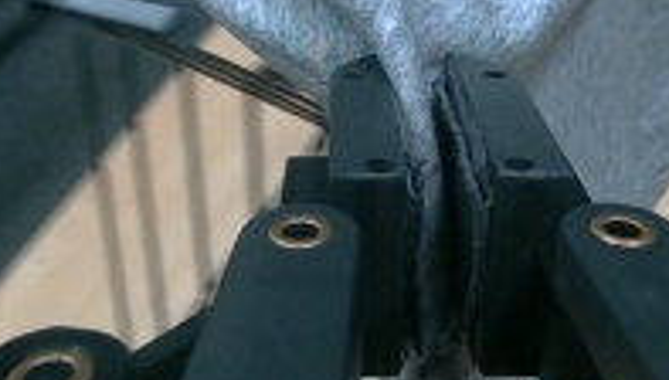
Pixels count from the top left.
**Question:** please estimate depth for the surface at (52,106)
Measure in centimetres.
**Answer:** 161.5 cm.

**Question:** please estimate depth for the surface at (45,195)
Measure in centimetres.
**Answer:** 145.9 cm.

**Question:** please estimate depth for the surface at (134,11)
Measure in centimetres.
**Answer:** 169.3 cm.

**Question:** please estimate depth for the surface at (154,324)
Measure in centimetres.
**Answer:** 42.8 cm.

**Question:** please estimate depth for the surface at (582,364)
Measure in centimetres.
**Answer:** 7.5 cm.

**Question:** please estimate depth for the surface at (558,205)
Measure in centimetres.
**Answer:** 8.2 cm.

